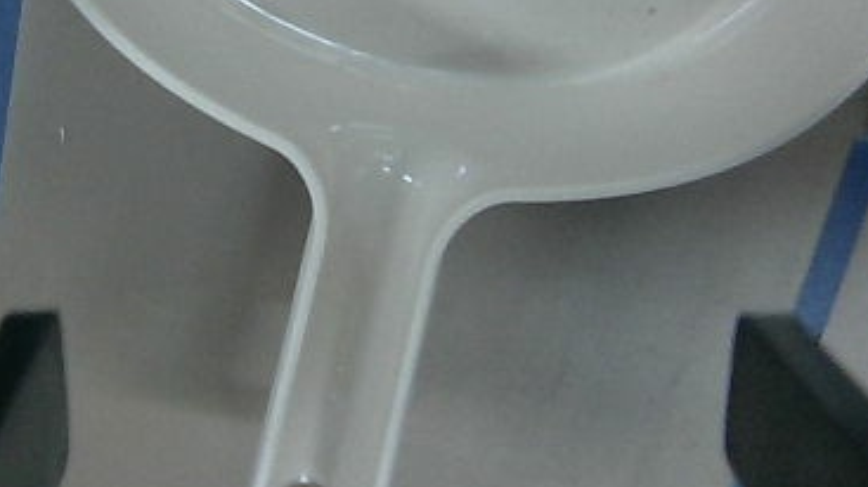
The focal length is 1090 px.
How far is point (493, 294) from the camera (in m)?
0.305
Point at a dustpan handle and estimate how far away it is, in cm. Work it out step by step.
Location: (389, 211)
Opposite edges: (269, 400), (401, 427)
Size in pixels = sqrt((401 - 269)**2 + (427 - 400)**2) = 135 px
Actual size ~ 3.1 cm
Distance from the camera = focal length * actual size / size in pixels = 1090 * 3.1 / 135 = 25.0 cm
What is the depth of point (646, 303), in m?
0.303
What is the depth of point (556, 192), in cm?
26.4
